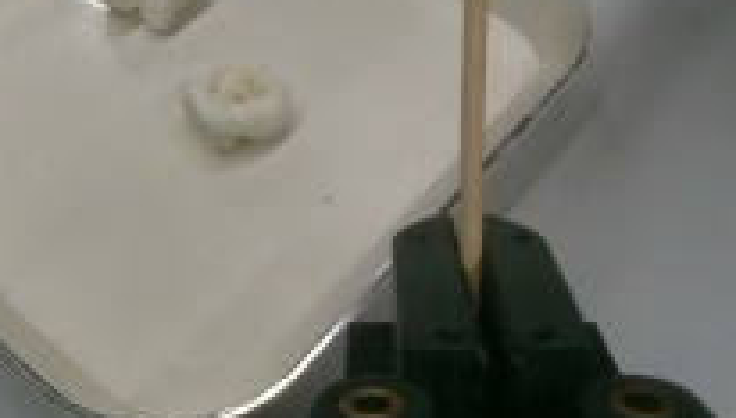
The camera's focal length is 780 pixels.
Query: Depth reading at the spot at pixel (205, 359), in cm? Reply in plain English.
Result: Somewhere near 14.9 centimetres.
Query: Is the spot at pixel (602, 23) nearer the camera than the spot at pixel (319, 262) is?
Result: no
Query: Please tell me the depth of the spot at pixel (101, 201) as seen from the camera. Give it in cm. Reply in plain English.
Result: Depth: 16.9 centimetres.
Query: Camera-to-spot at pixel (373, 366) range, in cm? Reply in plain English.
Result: I'd estimate 8.1 centimetres.
